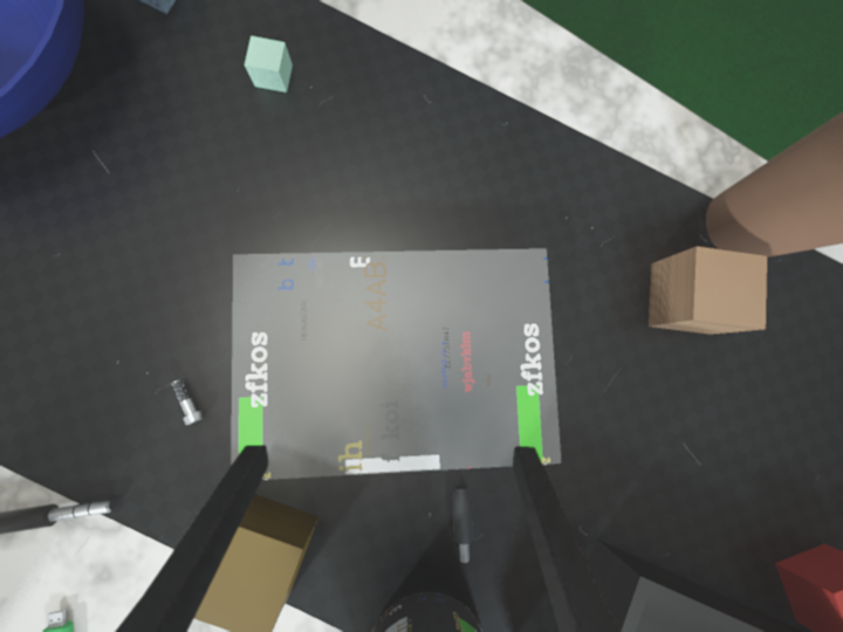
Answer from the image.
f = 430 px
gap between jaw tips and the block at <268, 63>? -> 23.1 cm
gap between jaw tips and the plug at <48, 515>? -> 20.7 cm
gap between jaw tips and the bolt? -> 14.9 cm
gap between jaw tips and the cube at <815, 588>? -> 25.8 cm
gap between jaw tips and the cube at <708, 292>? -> 19.2 cm
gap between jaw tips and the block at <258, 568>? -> 10.7 cm
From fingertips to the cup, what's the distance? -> 22.9 cm
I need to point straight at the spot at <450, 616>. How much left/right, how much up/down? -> 2.4 cm right, 12.3 cm down
